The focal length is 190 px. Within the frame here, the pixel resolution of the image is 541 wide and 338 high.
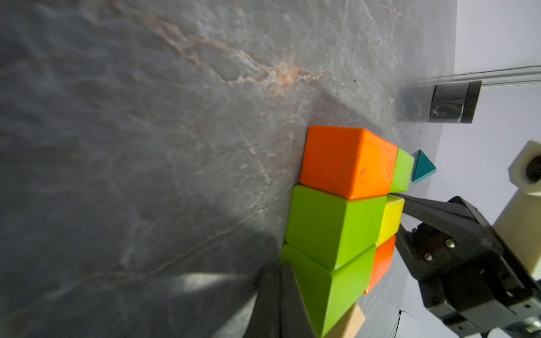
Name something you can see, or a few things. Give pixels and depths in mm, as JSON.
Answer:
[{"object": "yellow brick", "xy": [390, 219], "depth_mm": 139}]

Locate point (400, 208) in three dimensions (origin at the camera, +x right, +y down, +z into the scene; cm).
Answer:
(10.4, 3.2, 15.5)

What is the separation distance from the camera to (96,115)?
0.146 feet

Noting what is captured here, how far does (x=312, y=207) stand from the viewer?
9.2 cm

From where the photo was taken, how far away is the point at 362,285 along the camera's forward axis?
0.114m

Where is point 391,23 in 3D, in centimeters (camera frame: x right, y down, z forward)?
(9.8, -11.1, 15.8)

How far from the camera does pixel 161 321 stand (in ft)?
0.206

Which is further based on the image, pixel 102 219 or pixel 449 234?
pixel 449 234

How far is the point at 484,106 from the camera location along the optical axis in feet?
1.815

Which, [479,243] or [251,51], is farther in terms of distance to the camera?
[479,243]

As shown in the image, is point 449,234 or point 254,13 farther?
point 449,234

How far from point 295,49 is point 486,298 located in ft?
0.628

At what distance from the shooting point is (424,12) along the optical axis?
222 mm

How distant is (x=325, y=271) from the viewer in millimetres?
85

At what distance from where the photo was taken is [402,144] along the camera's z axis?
25.0 cm

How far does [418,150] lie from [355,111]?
0.919 feet

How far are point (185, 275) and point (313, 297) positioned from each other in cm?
5.8
